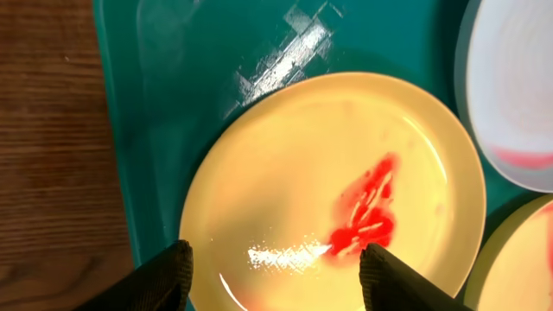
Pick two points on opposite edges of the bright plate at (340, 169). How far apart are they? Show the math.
True size ≈ 17.6 cm
Edge pixels: (188, 192), (484, 192)
Size in pixels = 484 - 188 = 296 px
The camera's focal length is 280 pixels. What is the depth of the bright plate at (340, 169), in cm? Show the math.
Depth = focal length × true size / size in pixels = 280 × 17.6 / 296 = 16.6 cm
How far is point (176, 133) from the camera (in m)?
0.153
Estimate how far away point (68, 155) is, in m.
0.147
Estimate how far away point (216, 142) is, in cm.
15.8
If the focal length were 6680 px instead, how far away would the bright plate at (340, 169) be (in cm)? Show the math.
Depth = focal length × true size / size in pixels = 6680 × 17.6 / 296 = 397.2 cm
